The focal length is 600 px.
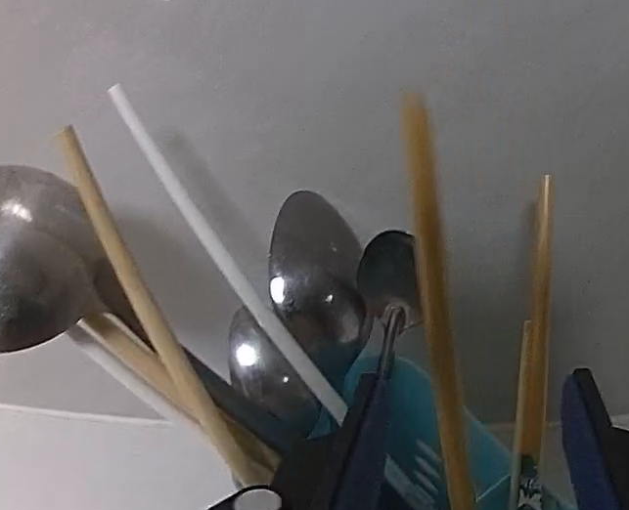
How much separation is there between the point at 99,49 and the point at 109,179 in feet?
0.183

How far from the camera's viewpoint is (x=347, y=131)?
20.1cm

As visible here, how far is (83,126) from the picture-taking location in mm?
210

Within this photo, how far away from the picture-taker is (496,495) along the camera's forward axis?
0.185m

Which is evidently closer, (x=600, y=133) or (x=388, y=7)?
(x=388, y=7)

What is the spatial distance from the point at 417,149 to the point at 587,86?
6.0 cm

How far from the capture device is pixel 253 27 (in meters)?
0.177

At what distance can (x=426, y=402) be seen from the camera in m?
0.215

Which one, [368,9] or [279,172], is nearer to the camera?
[368,9]

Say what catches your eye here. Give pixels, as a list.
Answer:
- blurred chopstick (438, 322)

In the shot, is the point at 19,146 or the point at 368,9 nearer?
the point at 368,9

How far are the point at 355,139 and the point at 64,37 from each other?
0.357 ft

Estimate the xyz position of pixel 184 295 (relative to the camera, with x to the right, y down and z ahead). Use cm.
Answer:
(-6.0, 1.8, 27.3)

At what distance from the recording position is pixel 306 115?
0.651ft

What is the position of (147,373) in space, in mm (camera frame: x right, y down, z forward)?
(-51, 34, 172)

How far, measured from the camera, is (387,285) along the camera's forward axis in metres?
0.204

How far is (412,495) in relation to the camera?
233 mm

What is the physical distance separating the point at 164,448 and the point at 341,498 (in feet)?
0.972
